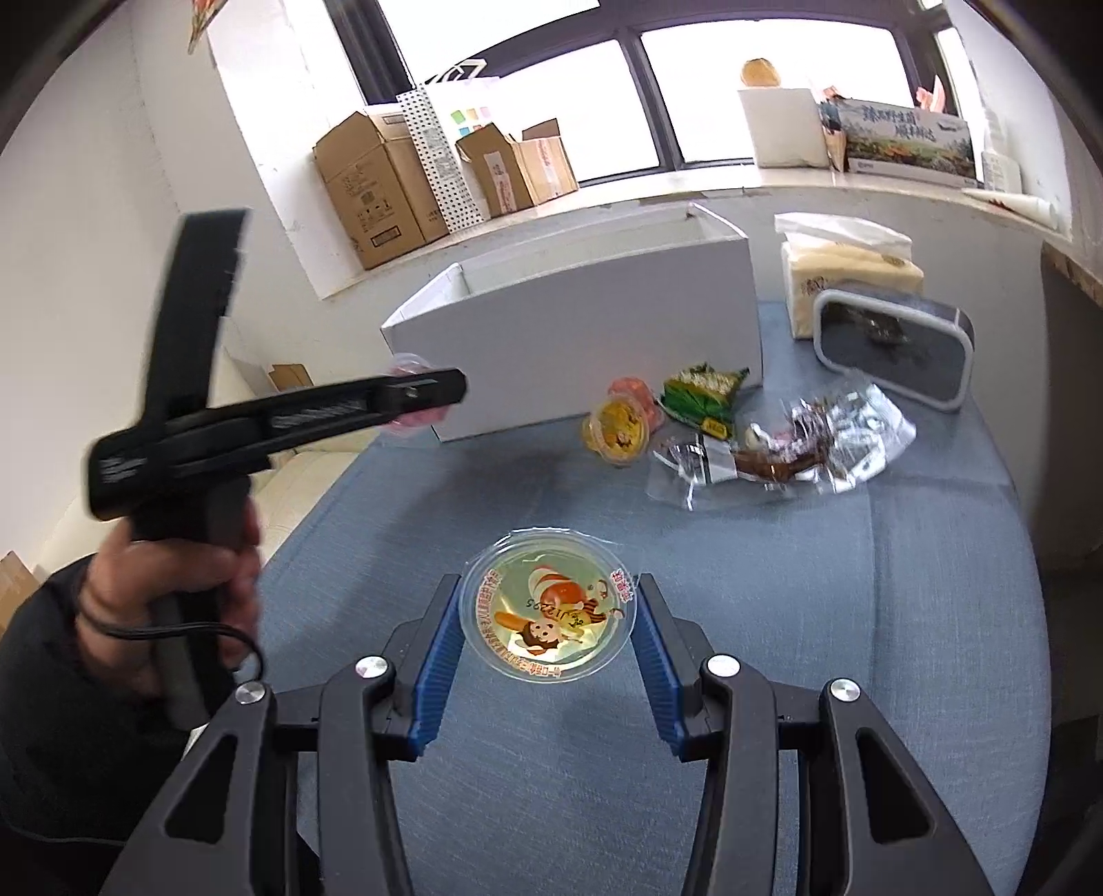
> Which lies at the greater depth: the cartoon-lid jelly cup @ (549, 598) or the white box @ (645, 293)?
The white box.
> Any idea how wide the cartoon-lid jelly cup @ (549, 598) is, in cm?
4.5 cm.
